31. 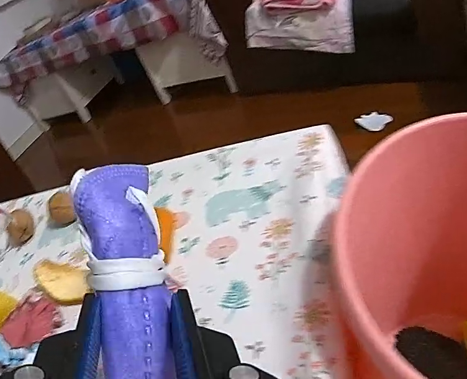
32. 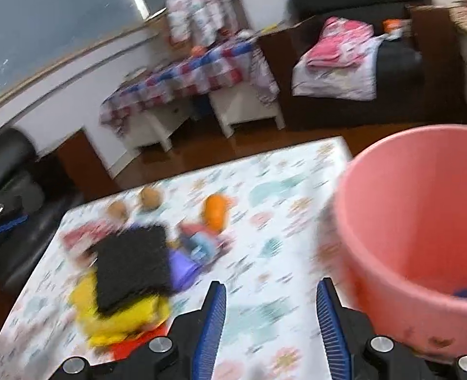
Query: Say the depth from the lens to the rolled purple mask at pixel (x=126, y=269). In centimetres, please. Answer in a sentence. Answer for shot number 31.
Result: I'd estimate 11.4 centimeters.
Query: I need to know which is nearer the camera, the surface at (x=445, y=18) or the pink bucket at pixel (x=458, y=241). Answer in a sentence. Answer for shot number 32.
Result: Pretty sure it's the pink bucket at pixel (x=458, y=241).
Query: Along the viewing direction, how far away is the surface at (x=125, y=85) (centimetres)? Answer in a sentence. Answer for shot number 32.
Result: It's about 202.2 centimeters away.
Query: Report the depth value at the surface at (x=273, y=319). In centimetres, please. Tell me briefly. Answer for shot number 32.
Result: Roughly 21.1 centimeters from the viewpoint.
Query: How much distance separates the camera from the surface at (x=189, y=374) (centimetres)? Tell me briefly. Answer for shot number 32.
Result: Approximately 6.8 centimeters.
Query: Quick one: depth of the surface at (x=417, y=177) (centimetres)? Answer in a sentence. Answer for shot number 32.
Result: I'd say 28.2 centimeters.
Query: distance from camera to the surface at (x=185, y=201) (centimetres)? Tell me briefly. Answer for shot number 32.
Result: Approximately 40.4 centimeters.
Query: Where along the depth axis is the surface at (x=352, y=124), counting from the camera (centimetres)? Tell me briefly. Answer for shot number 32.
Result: About 133.2 centimeters.
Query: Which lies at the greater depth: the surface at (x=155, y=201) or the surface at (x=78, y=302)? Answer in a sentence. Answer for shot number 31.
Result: The surface at (x=155, y=201) is further away.
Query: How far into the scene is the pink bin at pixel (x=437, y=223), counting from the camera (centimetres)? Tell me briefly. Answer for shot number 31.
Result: About 28.9 centimeters.
